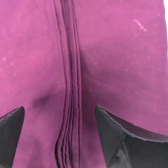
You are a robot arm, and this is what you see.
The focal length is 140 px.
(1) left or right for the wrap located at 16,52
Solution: left
